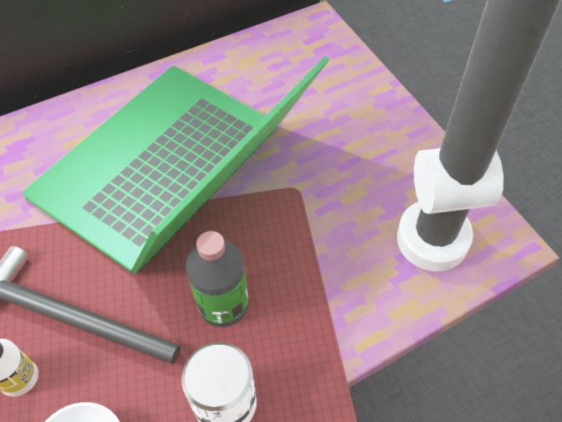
The 3D distance between the laptop at pixel x=155, y=164 and the can at pixel x=220, y=384 comes to 39.7 centimetres.
Measured from the camera, the bottle at pixel x=217, y=280 is 68.6 centimetres away.
Between the laptop at pixel x=155, y=164 and the hammer at pixel x=58, y=311, the one that lies farther from the camera is the laptop.
Looking at pixel x=222, y=31 and the can at pixel x=220, y=384, what sits nearer the lens is the can at pixel x=220, y=384.
